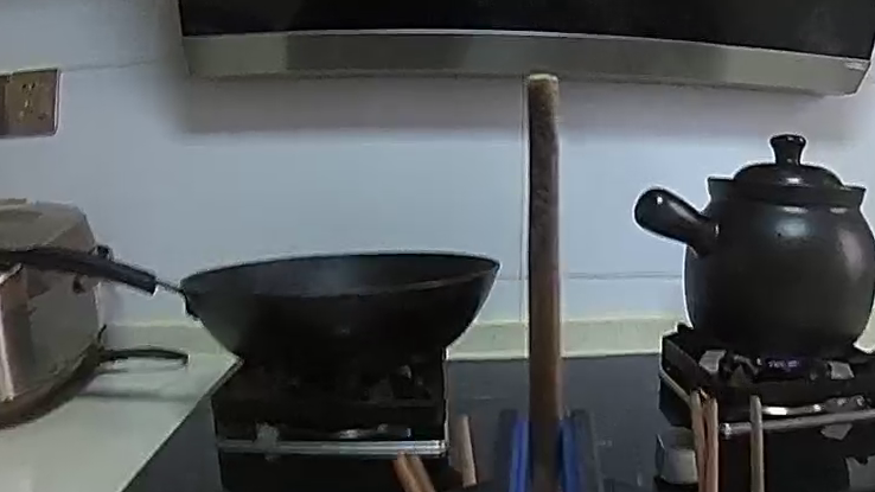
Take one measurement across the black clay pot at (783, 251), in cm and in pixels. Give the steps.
Real size ≈ 19.5 cm
Opposite edges: (736, 175), (812, 355)
Size in the image = √((812 - 736)² + (355 - 175)²) = 195 px
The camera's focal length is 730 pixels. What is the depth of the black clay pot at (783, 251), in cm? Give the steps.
Distance = focal length · real size / size in the image = 730 · 19.5 / 195 = 73.0 cm
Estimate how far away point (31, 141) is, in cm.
85.5
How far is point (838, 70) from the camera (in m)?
0.931
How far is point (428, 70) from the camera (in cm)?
86.9
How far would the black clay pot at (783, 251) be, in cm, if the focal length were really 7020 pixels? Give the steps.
Distance = focal length · real size / size in the image = 7020 · 19.5 / 195 = 702.0 cm
